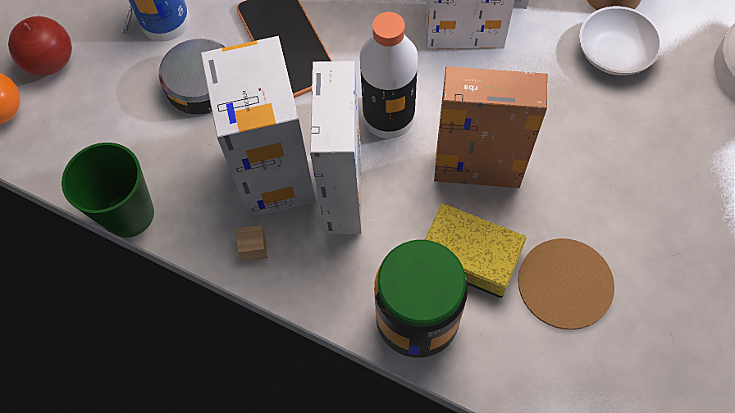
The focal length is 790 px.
- Need depth of the bottle near [389, 78] from the camera.
- about 76.4 centimeters
- Which one is more distant from the lens: point [398, 142] or the box near [258, 125]?
- point [398, 142]
- How far is the sponge near [478, 247] away from point [419, 31]?
- about 29.5 centimeters
